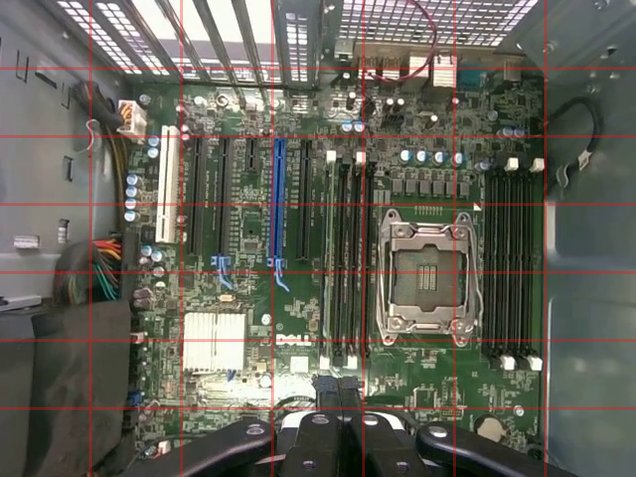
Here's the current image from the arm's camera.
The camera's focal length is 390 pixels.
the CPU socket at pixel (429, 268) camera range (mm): 301
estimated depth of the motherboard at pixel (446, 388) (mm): 301
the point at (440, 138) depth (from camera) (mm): 308
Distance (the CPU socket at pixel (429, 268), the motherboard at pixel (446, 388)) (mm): 93
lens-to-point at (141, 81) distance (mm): 302
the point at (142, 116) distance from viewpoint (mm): 294
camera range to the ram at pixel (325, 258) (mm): 301
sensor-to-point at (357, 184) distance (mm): 303
